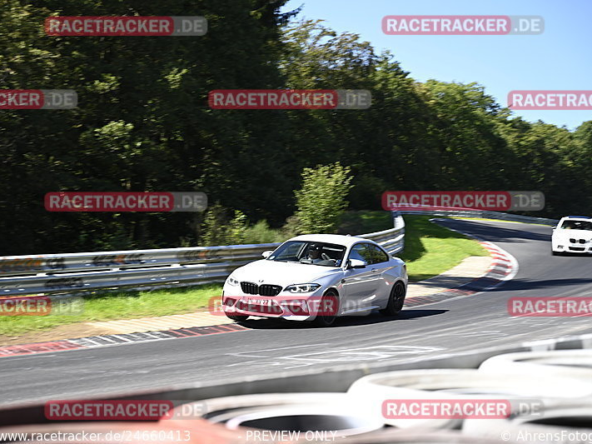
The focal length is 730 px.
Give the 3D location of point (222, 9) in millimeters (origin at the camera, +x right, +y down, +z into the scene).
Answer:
(-3393, -9832, 33667)

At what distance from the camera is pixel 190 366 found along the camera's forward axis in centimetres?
881

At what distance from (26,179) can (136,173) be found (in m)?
5.71

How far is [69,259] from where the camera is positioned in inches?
550

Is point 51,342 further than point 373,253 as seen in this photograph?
No

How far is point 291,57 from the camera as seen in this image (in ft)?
195

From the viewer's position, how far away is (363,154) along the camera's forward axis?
7067cm

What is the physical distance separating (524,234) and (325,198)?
21.2 metres

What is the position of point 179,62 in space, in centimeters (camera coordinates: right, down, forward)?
(-469, -640, 2925)

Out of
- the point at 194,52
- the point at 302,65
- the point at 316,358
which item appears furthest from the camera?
the point at 302,65

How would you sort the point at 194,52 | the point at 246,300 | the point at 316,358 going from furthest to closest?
the point at 194,52 → the point at 246,300 → the point at 316,358

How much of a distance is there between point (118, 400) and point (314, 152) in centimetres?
4524

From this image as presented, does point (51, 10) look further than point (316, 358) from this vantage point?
Yes

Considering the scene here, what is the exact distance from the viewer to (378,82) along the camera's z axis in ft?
233

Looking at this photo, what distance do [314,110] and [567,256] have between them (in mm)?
28894

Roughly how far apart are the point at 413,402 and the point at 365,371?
545mm

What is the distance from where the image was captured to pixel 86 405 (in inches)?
141

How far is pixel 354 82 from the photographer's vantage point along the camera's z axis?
209 ft

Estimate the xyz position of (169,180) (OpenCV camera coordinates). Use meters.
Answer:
(-5.33, -1.75, 30.59)

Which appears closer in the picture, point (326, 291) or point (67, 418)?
point (67, 418)

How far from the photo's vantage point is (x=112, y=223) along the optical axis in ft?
86.7

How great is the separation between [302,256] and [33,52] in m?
12.4

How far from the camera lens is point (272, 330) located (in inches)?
473
